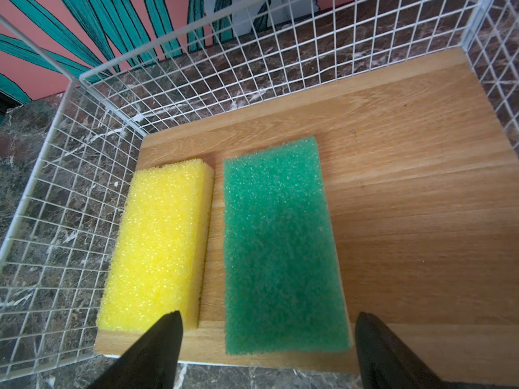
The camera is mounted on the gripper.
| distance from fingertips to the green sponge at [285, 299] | 28 mm |
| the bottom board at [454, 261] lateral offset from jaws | 101 mm right |
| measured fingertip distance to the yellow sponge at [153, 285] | 94 mm |
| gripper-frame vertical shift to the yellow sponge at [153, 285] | 28 mm down |
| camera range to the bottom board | 116 mm |
